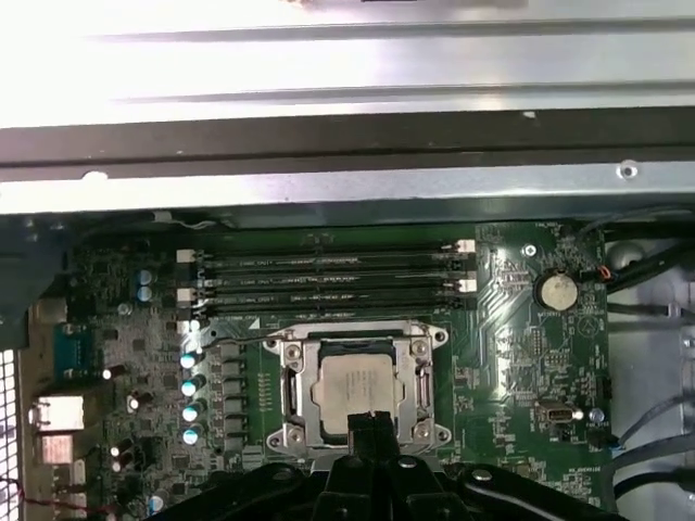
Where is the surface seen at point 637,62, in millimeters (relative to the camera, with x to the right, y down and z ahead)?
(184, -127, 267)

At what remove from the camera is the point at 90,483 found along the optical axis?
0.753ft

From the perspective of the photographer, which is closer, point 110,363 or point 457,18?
point 110,363

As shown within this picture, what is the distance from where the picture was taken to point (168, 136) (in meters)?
0.09

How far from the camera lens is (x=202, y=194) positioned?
9.2cm

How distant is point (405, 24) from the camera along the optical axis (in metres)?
0.27

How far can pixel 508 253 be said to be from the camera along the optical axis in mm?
242

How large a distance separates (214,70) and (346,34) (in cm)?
8.5

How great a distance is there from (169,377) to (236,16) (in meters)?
0.22

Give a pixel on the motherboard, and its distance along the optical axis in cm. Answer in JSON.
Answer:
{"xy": [512, 327], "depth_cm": 24.2}

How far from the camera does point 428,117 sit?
91mm

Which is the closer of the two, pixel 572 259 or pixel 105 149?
pixel 105 149

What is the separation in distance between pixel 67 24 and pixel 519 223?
298mm

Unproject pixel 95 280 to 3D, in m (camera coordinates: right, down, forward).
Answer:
(-0.141, 0.009, 0.241)

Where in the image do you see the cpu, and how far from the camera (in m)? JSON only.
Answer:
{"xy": [351, 389], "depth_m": 0.233}

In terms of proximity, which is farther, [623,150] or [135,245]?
[135,245]

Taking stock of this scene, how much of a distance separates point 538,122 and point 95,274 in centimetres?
23.8

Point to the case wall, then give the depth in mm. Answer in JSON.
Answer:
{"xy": [349, 180], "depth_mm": 92}

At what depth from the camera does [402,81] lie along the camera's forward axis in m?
0.27

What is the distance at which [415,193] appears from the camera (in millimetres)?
92
